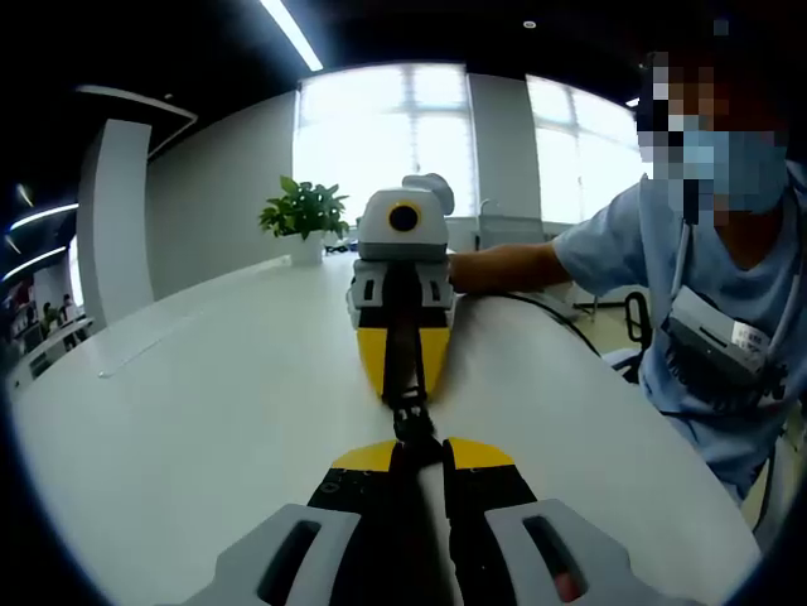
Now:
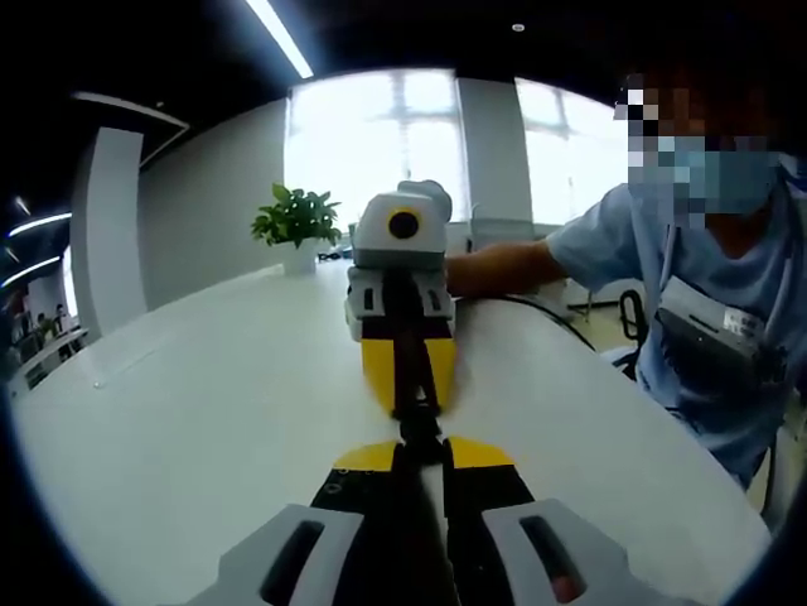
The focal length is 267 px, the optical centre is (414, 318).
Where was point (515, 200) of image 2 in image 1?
[524, 197]
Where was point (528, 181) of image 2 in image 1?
[538, 178]
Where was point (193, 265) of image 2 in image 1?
[200, 256]
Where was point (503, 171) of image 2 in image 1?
[513, 168]
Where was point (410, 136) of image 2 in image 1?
[419, 131]
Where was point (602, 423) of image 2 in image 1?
[604, 429]
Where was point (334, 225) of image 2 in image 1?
[342, 218]
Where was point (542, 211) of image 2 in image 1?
[551, 209]
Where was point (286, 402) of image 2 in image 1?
[288, 397]
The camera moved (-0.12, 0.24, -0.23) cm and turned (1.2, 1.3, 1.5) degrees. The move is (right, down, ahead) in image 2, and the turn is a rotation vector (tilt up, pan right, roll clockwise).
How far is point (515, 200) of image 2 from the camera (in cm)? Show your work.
Same point in image 1: (524, 197)
Lens distortion: too large to triangulate
Depth ≈ 222.0 cm
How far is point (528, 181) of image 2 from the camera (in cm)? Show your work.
Same point in image 1: (538, 178)
Lens distortion: too large to triangulate
Depth ≈ 216.8 cm
